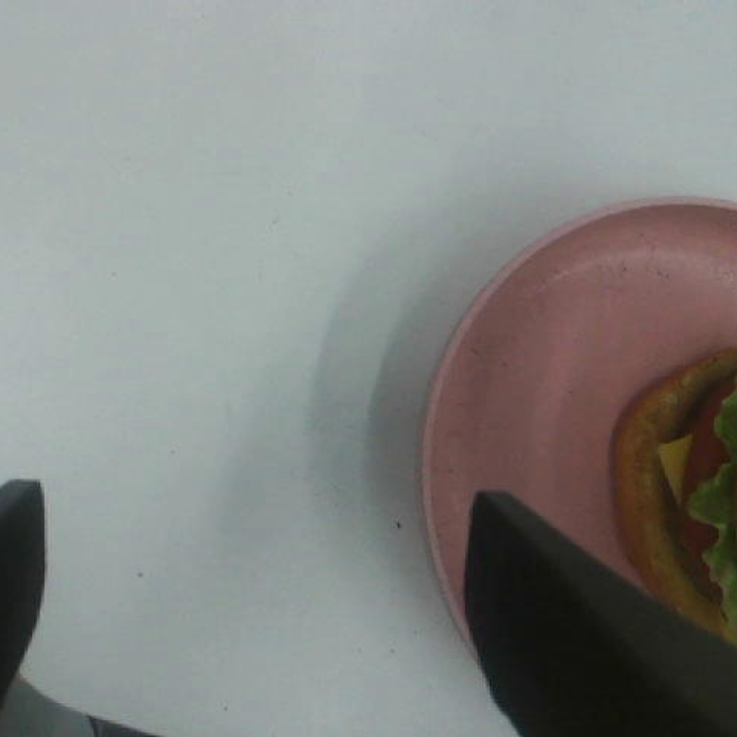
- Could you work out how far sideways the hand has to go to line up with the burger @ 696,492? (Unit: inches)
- Around 4.7 in to the right.
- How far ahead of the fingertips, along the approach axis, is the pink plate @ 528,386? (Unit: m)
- Around 0.155 m to go.
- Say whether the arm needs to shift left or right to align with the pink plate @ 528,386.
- Right.
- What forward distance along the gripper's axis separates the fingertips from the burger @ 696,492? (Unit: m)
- 0.095 m along the approach axis.
